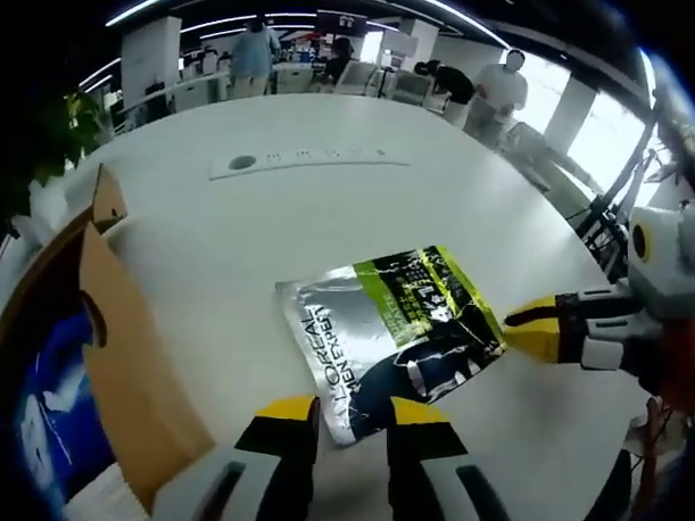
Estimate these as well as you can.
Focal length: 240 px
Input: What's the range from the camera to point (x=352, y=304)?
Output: About 6.8 in from the camera.
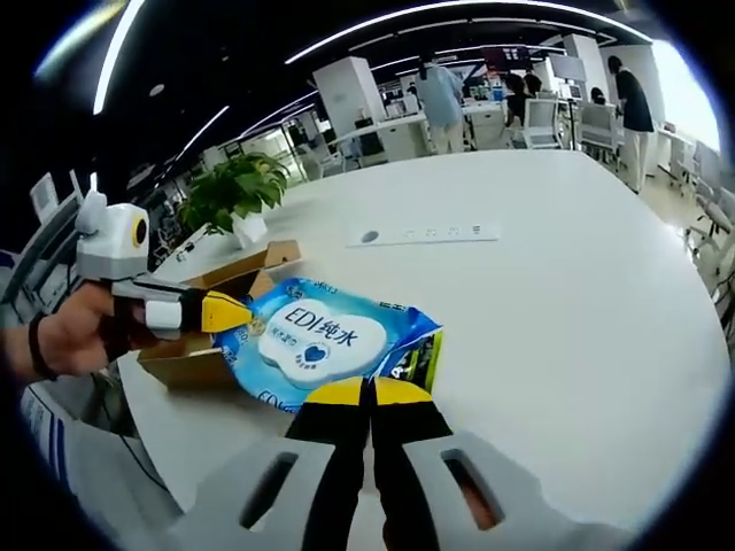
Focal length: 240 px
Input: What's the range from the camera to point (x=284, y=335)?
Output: About 6.7 in from the camera.
